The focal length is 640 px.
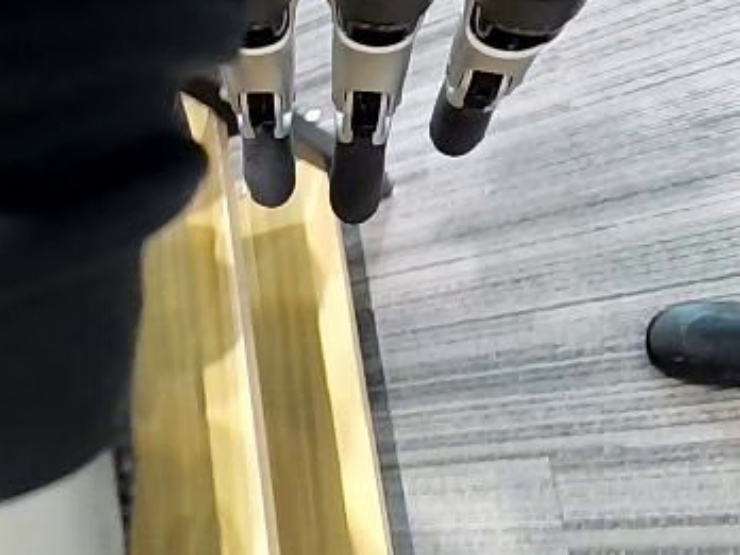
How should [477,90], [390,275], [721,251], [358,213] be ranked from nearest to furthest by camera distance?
[477,90]
[358,213]
[721,251]
[390,275]

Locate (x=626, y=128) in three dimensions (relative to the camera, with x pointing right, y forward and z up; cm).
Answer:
(22.0, 56.8, 12.9)

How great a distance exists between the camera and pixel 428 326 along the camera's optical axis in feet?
2.037

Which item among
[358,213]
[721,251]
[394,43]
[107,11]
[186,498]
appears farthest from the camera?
[721,251]

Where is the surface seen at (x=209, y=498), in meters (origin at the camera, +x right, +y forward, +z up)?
(-0.094, 0.377, -0.129)

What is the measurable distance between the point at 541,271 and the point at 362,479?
237 millimetres

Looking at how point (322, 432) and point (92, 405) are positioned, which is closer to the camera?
point (92, 405)

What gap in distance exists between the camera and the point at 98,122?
0.162 ft

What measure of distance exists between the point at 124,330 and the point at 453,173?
1.908ft

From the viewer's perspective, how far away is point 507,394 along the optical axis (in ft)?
1.932

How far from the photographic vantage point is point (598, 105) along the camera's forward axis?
578 millimetres

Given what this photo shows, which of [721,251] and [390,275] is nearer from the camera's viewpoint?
[721,251]

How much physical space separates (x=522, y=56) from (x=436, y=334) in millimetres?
500

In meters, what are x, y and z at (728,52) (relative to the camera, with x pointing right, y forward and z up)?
(0.296, 0.547, 0.188)

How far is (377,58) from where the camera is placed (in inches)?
5.13

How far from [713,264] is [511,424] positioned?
21.0 cm

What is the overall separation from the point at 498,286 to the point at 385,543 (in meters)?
0.240

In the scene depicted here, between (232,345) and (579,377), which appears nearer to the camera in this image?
(232,345)

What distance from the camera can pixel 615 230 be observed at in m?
0.566

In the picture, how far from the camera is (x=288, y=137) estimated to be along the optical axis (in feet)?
0.502

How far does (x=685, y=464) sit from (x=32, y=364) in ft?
1.883

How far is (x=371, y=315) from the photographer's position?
645 millimetres

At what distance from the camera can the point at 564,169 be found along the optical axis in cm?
58.4
